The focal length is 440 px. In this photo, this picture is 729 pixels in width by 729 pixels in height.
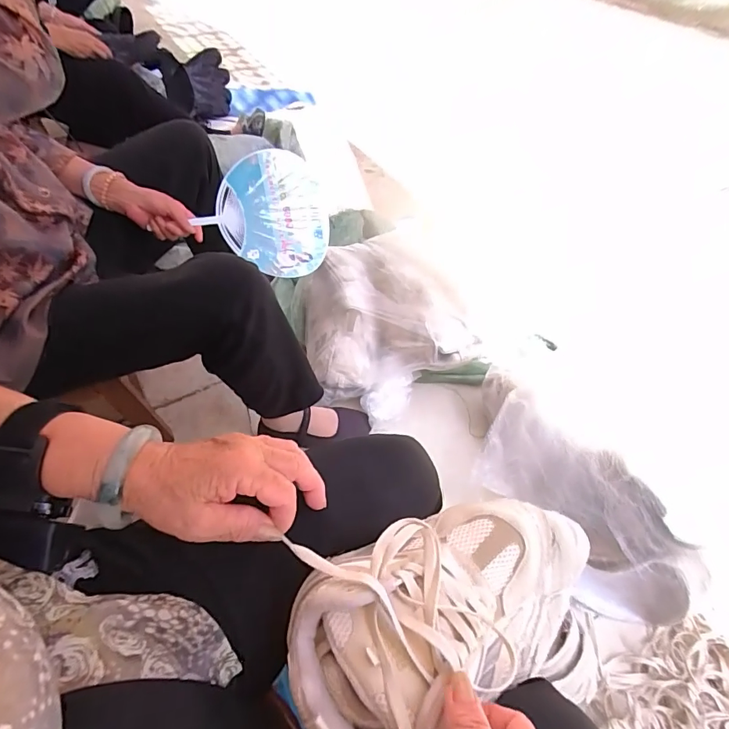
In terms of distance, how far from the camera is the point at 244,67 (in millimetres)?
2289

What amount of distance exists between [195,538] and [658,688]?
2.520 ft

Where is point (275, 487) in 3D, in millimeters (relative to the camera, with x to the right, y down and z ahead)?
(-58, 80, 283)

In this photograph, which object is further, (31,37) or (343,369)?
(343,369)

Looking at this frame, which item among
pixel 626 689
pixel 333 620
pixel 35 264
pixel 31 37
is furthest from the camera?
pixel 626 689

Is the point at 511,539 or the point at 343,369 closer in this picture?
the point at 511,539

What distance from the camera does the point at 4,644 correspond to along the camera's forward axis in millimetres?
175

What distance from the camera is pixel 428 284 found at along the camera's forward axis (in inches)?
35.57

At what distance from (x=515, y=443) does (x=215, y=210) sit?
65.3 centimetres

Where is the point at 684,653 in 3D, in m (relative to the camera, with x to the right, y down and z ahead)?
(0.504, 0.456, 0.688)

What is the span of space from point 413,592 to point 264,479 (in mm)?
127

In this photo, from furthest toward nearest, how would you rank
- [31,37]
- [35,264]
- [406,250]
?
1. [406,250]
2. [35,264]
3. [31,37]

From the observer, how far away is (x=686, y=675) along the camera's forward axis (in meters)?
0.67

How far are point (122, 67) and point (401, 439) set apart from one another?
150.9 centimetres

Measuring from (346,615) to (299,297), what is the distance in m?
0.87

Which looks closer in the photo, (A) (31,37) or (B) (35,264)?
(A) (31,37)

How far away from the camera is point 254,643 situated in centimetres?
36.1

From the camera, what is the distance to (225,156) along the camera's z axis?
148.5 centimetres

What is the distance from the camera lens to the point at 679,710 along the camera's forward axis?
627 millimetres

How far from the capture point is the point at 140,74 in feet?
4.46

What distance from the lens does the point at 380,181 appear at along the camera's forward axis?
1.59 metres

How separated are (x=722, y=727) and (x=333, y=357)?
0.81 metres

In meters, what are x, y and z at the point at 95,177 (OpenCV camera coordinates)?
(-0.436, -0.303, 0.709)
